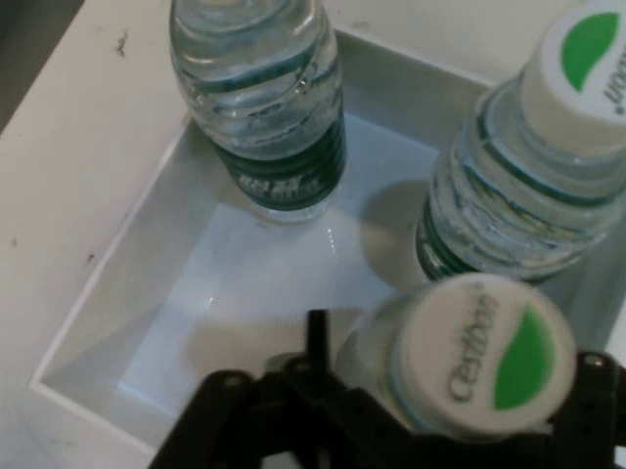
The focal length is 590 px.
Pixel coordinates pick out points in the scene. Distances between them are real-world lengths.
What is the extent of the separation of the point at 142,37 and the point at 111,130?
0.064 m

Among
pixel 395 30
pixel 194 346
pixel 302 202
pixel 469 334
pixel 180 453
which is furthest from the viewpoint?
pixel 395 30

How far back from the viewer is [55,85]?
367 mm

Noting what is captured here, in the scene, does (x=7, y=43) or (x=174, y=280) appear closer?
(x=174, y=280)

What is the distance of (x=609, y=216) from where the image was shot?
18.0cm

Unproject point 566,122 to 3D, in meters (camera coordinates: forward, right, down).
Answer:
(0.136, 0.058, -0.026)

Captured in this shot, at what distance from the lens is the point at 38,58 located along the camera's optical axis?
0.638 meters

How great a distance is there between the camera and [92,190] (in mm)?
345

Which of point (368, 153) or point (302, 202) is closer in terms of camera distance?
point (302, 202)

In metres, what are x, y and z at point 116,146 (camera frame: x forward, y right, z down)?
(0.351, -0.116, -0.052)

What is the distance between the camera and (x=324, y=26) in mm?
196

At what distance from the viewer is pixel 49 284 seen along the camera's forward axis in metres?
0.332

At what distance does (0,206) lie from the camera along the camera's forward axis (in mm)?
348

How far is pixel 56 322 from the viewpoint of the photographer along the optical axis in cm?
32.6

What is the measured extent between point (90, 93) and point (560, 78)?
303 millimetres

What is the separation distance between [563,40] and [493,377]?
0.252ft

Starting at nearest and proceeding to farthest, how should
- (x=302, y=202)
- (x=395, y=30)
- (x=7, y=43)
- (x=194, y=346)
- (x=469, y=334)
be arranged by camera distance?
(x=469, y=334)
(x=302, y=202)
(x=194, y=346)
(x=395, y=30)
(x=7, y=43)

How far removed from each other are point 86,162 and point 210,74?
19.0 centimetres

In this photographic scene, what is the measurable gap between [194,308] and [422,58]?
0.172m

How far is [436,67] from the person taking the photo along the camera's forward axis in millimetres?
255

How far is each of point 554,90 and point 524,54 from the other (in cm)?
23.1

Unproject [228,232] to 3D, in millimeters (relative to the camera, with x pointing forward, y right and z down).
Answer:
(328, -47, -1)

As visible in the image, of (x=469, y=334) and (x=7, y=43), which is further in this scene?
(x=7, y=43)
